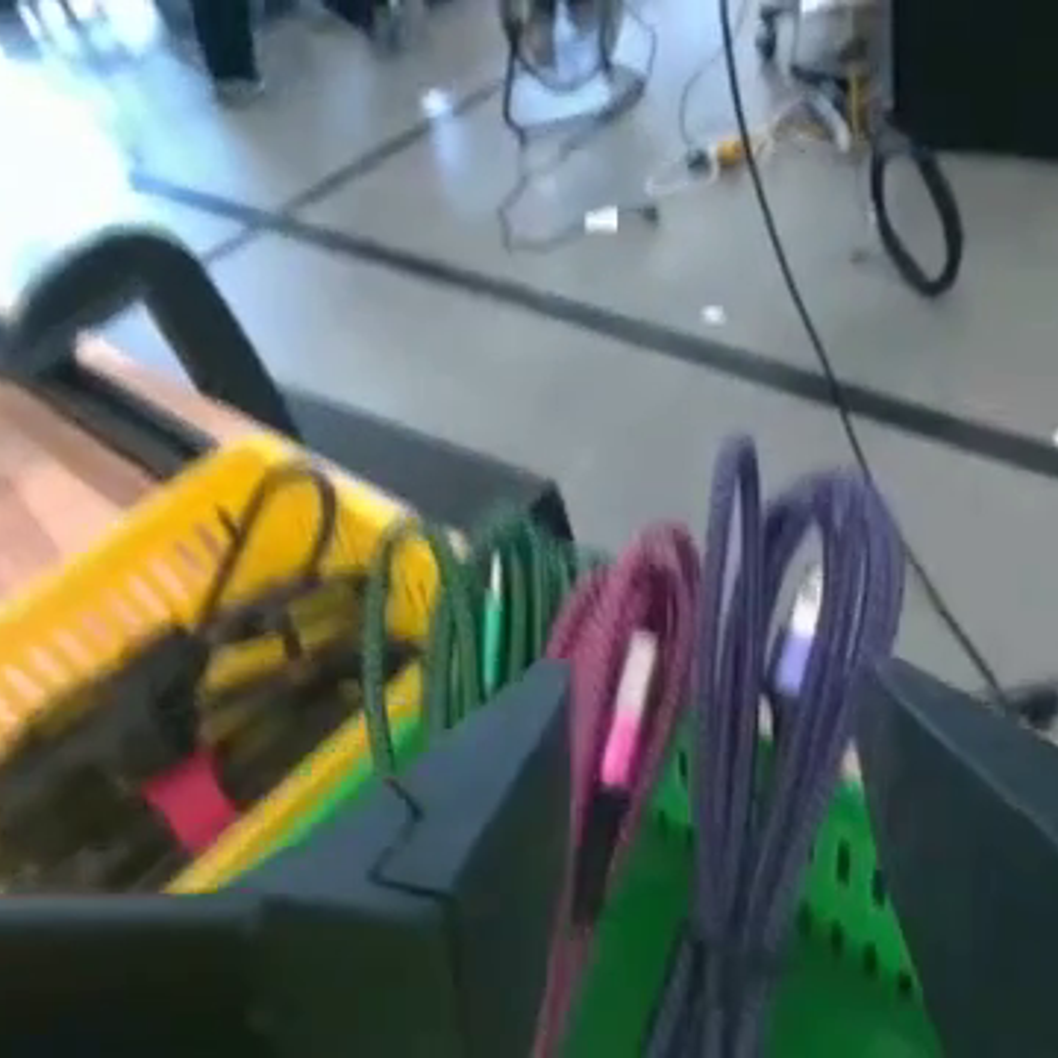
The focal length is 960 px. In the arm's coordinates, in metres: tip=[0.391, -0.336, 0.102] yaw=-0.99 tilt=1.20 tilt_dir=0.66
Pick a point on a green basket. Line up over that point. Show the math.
Green basket: pixel (859, 956)
Going straight down, the gripper lands at: (770, 893)
Gap right in the image ≈ 0.012 m
Gap up in the image ≈ 0.011 m (measured parallel to the ground, though from here the point appears below the landing spot)
Image right, in the arm's axes = (cos(yaw), sin(yaw)) = (cos(-0.99), sin(-0.99)) = (0.549, -0.836)
Image up, in the arm's axes = (-sin(yaw), cos(yaw)) = (0.836, 0.549)
Move = gap right × image right + gap up × image up = 0.012 × (0.549, -0.836) + 0.011 × (0.836, 0.549) = (0.016, -0.004) m
Goal = tip + move = (0.391, -0.336) + (0.016, -0.004) = (0.407, -0.340) m
Distance to move = √(0.016² + (-0.004)²) = 0.016 m
Lined up already (within 0.02 m)? 0.016 < 0.02, so yes
